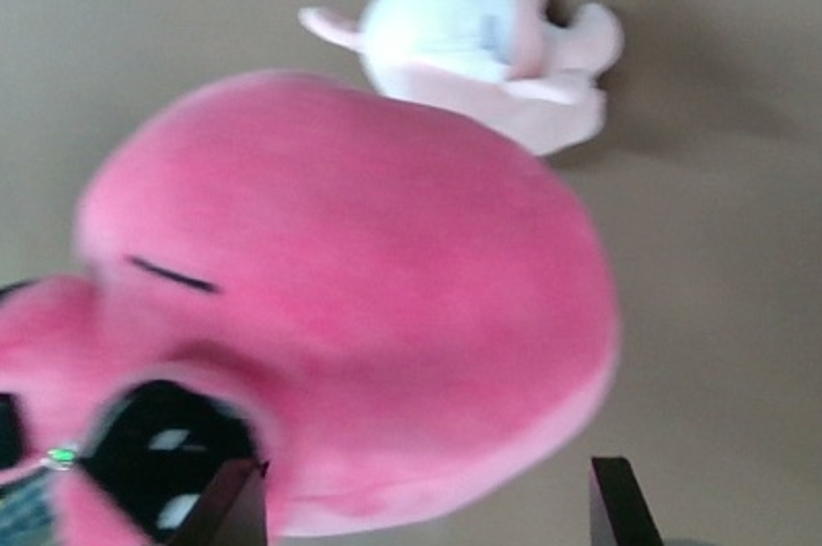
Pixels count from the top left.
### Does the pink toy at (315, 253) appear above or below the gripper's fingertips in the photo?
Above.

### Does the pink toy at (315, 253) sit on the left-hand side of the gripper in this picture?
Yep.

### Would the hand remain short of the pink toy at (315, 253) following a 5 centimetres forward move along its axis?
Nope.

